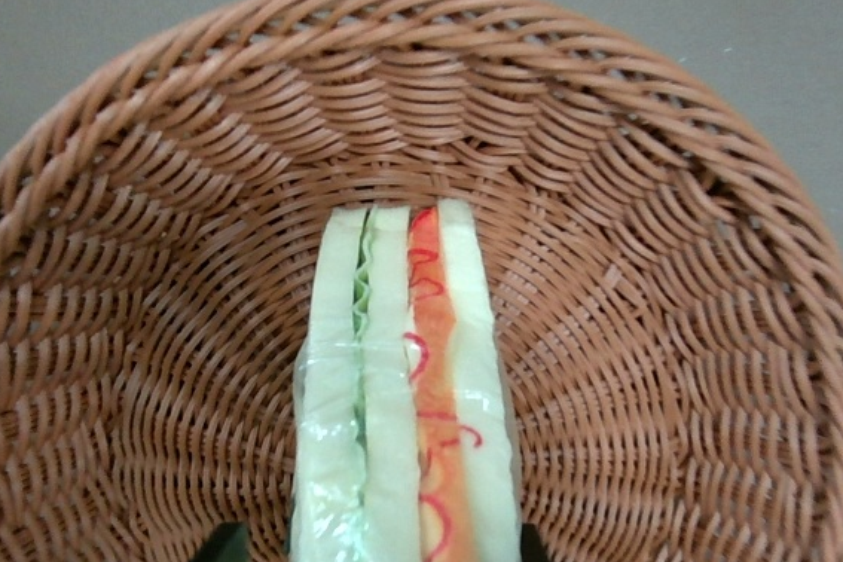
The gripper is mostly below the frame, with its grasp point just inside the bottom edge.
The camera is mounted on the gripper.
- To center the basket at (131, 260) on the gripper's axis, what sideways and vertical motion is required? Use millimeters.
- In the gripper's frame, pointing the fingers straight at the basket at (131, 260) calls for a shift of 86 mm to the left and 79 mm up.
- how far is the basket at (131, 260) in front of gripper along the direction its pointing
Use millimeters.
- The approach-axis offset between the TCP and the basket is 43 mm.
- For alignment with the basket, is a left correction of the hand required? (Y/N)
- Y
